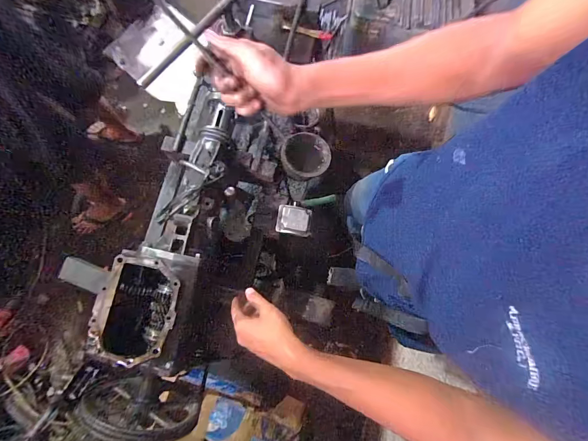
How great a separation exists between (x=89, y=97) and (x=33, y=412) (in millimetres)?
1366

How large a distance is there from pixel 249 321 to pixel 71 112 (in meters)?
1.481

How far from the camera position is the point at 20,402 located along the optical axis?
4.006ft

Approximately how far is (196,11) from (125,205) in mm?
1163

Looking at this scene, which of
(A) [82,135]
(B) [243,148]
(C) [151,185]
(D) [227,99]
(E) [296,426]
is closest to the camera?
(D) [227,99]

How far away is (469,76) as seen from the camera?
0.339 meters

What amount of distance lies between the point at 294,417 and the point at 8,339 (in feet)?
4.082

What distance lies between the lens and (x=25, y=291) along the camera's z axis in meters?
1.333

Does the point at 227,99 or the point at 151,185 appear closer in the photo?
the point at 227,99

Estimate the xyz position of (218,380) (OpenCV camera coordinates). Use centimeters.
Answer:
(-29.9, 63.4, 121.1)

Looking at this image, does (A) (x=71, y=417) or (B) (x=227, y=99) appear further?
(A) (x=71, y=417)

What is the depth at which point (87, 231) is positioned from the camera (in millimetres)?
1450

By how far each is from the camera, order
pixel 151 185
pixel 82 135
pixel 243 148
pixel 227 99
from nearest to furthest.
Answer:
pixel 227 99 → pixel 243 148 → pixel 82 135 → pixel 151 185

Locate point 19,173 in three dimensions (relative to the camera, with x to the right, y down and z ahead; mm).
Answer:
(-1158, -200, 1288)

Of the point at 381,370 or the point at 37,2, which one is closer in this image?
the point at 381,370

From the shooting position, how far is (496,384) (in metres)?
0.270

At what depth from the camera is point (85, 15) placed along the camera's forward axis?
1.394m

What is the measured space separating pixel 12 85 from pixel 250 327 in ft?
4.948

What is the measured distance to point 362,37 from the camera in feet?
4.174

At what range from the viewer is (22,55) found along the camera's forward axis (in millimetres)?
1248

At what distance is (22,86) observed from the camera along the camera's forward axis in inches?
49.57

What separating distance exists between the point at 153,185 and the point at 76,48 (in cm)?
68.9

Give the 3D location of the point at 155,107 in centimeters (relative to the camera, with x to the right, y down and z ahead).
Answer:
(-70.5, -57.3, 155.6)
